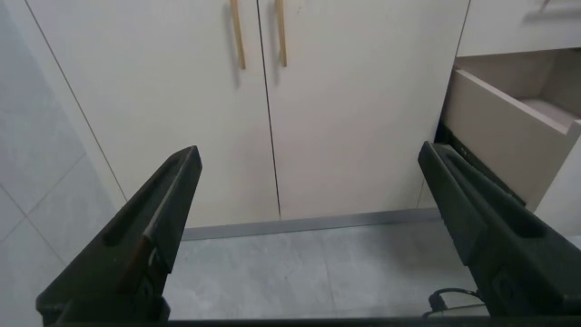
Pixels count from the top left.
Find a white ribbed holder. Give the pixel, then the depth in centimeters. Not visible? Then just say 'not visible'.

not visible

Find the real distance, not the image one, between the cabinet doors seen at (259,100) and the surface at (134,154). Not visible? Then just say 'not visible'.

approximately 32.5cm

